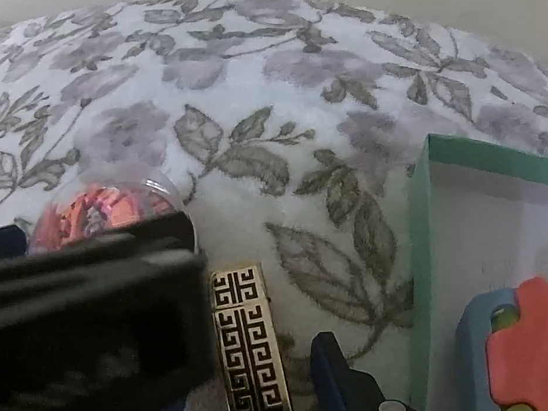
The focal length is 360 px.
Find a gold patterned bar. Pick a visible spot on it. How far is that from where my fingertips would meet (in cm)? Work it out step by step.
Where the fingertips would meet: pixel (253, 346), depth ≈ 12.9 cm
Gold patterned bar: pixel (255, 377), depth ≈ 11.0 cm
Ahead = object depth − fingertip depth = 11.0 − 12.9 = -1.9 cm
Right of the fingertips ≈ 0.0 cm
Down from the fingertips ≈ 0.5 cm
Distance = √(ahead² + right² + down²) = √((-1.9)² + 0.0² + 0.5²) = 2.0 cm
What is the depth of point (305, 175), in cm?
16.3
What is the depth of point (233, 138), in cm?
18.1
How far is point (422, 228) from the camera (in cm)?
12.3
